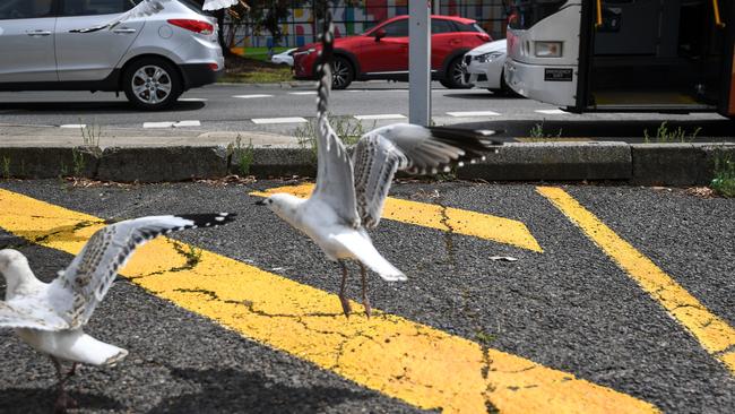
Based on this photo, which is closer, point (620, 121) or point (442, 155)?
point (442, 155)

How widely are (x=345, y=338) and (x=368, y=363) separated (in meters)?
0.24

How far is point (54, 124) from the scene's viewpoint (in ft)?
32.5

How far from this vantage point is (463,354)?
299 centimetres

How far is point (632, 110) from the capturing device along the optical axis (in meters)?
8.18

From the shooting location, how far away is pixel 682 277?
3.92 meters

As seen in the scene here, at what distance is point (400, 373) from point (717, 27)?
6676 mm

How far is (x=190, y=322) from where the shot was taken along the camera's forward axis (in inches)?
129

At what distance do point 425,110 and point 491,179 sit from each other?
37.1 inches

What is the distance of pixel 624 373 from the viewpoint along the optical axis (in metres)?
2.85

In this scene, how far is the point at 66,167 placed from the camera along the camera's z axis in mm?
5980

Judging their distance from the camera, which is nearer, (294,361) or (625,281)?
(294,361)

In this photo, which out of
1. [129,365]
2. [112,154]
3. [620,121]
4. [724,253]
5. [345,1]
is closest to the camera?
[129,365]

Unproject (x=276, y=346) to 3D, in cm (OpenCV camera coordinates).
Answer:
(-36, 55, 306)

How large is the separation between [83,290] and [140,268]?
150 cm

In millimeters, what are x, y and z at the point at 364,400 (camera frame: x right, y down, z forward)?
(-10, 653, 2635)

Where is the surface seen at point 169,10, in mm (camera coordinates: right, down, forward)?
(-2705, -2674, 10664)

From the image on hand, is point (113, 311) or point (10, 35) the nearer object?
point (113, 311)

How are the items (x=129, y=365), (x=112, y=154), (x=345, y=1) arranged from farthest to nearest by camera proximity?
(x=345, y=1) > (x=112, y=154) > (x=129, y=365)

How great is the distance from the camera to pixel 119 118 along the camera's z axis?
10.4m

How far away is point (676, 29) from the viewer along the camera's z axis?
10.4m

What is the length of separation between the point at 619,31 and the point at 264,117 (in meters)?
4.97

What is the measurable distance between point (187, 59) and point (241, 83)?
6402 millimetres
